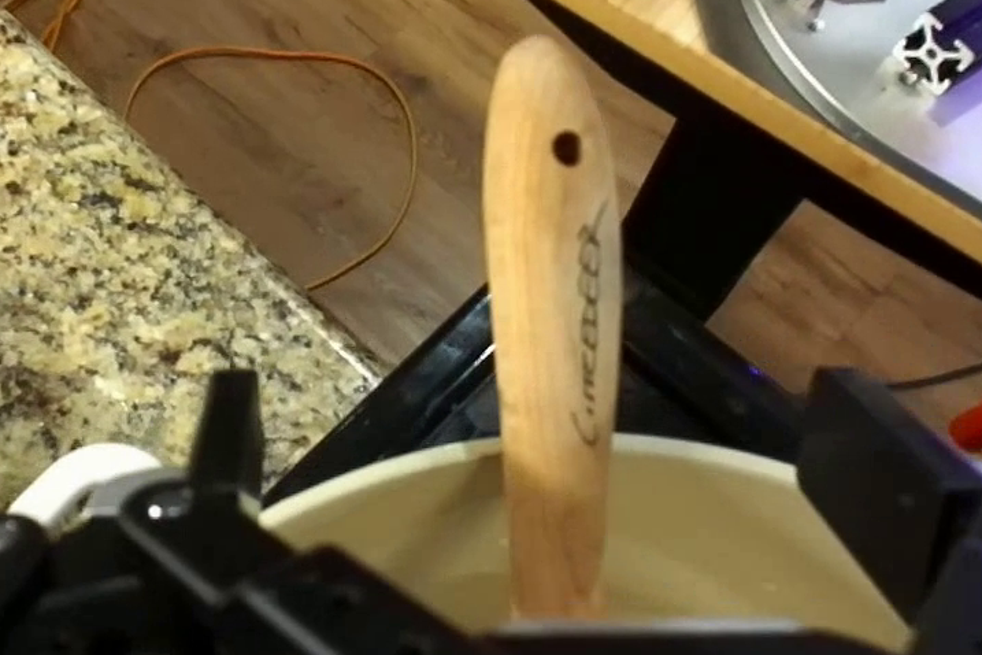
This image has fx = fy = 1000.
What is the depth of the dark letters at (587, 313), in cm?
17.0
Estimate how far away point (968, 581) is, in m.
0.093
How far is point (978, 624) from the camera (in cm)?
8.8
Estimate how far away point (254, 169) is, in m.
1.418
